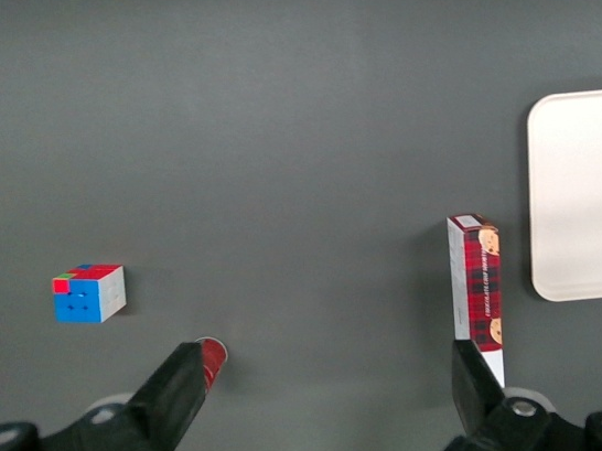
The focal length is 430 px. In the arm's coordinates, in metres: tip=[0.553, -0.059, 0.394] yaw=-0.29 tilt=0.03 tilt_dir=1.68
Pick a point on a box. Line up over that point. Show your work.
Box: at (474, 238)
Where the gripper would land: (348, 203)
Offset right in the picture ≈ 0.140 m
Offset up in the picture ≈ -0.028 m
Picture right, in the arm's axes = (cos(yaw), sin(yaw)) = (cos(-0.29), sin(-0.29)) = (0.958, -0.286)
Picture up, in the arm's axes = (-sin(yaw), cos(yaw)) = (0.286, 0.958)
Move = offset right × picture right + offset up × picture up = 0.140 × (0.958, -0.286) + (-0.028) × (0.286, 0.958) = (0.126, -0.067) m
Goal = tip + move = (0.553, -0.059) + (0.126, -0.067) = (0.679, -0.126) m
Distance to move = √(0.126² + (-0.067)²) = 0.143 m
Lined up already (within 0.02 m)? 0.143 ≥ 0.02, so no
